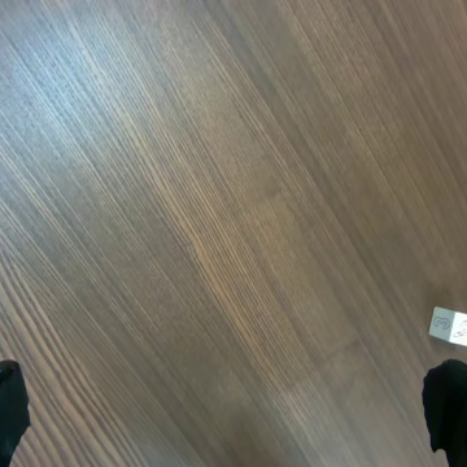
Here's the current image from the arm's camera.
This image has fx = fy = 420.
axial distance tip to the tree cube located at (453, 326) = 258 mm
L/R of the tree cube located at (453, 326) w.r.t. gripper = right
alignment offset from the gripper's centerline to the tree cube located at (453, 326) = 214 mm to the right and 188 mm down
